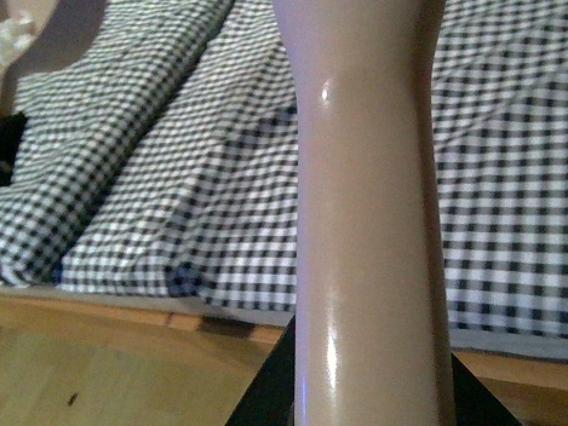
**Question:** Find the depth of the spot at pixel [331, 330]. Tell me briefly.
**Answer:** About 6.9 centimetres.

**Question:** Give me the depth of the spot at pixel [500, 116]. Tell me briefly.
**Answer:** Roughly 51.9 centimetres.

**Question:** Let me know the depth of the spot at pixel [135, 68]. Tell me briefly.
**Answer:** It's about 92.6 centimetres away.

**Question:** Could you tell me how far apart the spot at pixel [451, 102] and the spot at pixel [331, 330] really are? Tell me briefly.
**Answer:** Roughly 57.2 centimetres in a straight line.

